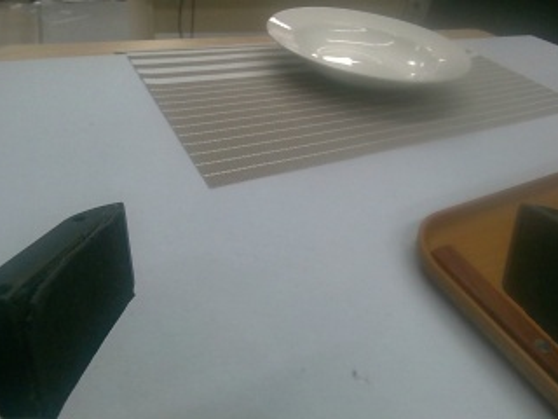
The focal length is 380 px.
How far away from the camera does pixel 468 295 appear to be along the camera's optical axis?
0.18 meters

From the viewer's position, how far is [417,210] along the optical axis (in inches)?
9.66

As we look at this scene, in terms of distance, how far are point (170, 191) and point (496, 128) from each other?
307 millimetres

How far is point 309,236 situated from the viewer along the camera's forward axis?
0.21 metres

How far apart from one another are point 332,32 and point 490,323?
15.14 inches

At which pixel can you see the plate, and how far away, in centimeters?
(370, 44), 45.1 centimeters

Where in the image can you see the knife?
(518, 336)

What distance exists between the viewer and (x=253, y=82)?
361 mm

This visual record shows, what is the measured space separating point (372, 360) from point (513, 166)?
0.23 m

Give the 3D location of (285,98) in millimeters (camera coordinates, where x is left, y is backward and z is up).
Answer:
(-5, -343, 101)

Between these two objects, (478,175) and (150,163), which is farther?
(478,175)

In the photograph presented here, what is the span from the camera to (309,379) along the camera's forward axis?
154mm

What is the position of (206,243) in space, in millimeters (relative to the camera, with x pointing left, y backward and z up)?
(39, -202, -18)

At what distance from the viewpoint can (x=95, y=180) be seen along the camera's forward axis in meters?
0.23

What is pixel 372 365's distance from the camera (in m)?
0.16

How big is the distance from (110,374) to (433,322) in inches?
5.68

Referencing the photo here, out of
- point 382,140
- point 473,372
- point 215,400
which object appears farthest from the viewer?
point 382,140

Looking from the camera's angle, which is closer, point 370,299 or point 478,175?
point 370,299

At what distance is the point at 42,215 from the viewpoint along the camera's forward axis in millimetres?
203
